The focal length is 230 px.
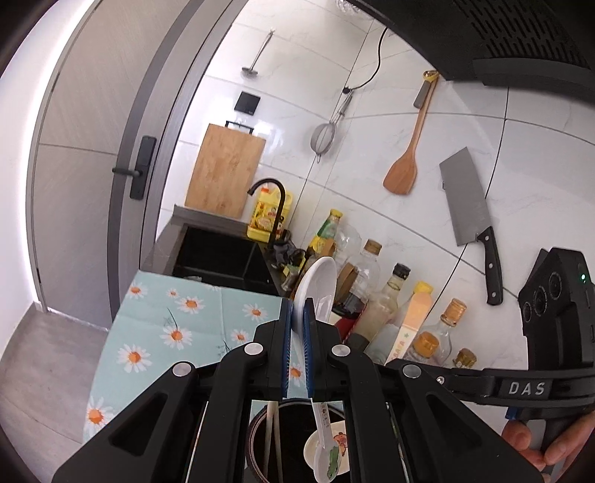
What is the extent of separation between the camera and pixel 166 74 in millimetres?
631

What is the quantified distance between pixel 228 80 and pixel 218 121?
7.45 inches

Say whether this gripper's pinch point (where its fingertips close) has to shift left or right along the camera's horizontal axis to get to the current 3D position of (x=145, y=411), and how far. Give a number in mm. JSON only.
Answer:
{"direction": "left", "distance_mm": 45}

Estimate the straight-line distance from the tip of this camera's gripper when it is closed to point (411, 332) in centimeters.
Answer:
8.4

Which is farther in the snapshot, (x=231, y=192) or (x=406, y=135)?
(x=231, y=192)

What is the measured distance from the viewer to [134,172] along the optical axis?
0.746 m

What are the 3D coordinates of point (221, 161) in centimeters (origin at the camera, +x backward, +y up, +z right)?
(-85.0, 35.4, -31.6)

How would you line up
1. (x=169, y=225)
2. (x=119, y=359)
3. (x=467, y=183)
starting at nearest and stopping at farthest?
(x=119, y=359) → (x=467, y=183) → (x=169, y=225)

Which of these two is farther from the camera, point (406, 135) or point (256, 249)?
point (256, 249)

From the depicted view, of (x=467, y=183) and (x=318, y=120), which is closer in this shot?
(x=467, y=183)

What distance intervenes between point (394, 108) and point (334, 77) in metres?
0.484

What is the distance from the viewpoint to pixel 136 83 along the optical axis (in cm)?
59.4

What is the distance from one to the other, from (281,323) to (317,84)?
106.7 cm

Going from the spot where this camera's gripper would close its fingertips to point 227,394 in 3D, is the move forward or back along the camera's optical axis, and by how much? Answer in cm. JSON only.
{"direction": "back", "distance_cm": 7.4}

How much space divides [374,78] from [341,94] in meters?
0.238

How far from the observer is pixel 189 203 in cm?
87.7

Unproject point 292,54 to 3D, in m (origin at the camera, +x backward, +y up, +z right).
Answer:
(-0.741, 0.850, -0.028)

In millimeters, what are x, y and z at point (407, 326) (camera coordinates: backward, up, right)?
(-143, -55, 77)

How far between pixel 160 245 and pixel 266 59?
85.1 cm

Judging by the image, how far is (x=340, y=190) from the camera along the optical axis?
747mm

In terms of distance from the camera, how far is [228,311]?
489 millimetres

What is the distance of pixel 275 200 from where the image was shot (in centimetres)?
94.7

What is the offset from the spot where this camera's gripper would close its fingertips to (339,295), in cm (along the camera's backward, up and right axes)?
(-34.2, -6.5, 8.5)

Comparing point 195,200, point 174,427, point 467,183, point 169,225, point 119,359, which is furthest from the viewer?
point 195,200

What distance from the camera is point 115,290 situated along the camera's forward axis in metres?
0.935

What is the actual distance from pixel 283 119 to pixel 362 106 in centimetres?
34.1

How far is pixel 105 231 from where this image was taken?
808 millimetres
